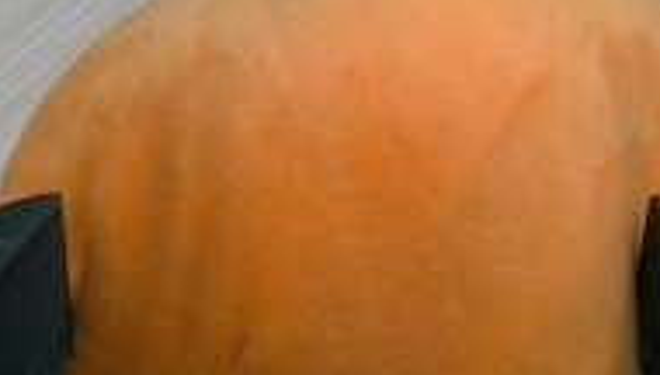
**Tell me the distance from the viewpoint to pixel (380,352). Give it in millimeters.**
Estimated at 82 mm.

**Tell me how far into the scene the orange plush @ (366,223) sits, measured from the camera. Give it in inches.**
Roughly 3.2 in.

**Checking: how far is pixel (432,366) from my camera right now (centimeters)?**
Around 8.2 cm.

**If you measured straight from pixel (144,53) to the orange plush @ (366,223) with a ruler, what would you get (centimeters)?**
Close to 3.5 cm.

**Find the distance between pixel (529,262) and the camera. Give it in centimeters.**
Maybe 8.3 cm.

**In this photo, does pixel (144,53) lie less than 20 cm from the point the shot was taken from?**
Yes

